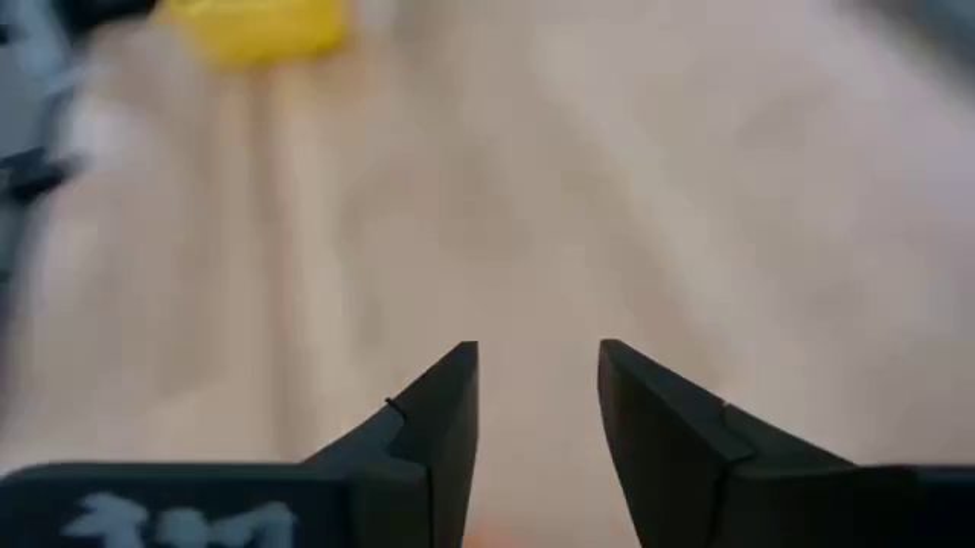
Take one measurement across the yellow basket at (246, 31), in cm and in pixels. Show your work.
Real size ≈ 13.7 cm
Edge pixels: (188, 33), (346, 33)
Size in the image = 346 − 188 = 158 px
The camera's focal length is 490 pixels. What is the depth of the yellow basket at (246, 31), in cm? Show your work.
Distance = focal length × real size ÷ size in the image = 490 × 13.7 ÷ 158 = 42.5 cm
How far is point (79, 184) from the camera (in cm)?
39.2
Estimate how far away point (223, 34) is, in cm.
43.5
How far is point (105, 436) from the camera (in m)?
0.278
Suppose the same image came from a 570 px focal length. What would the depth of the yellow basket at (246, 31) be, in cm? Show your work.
Distance = focal length × real size ÷ size in the image = 570 × 13.7 ÷ 158 = 49.4 cm
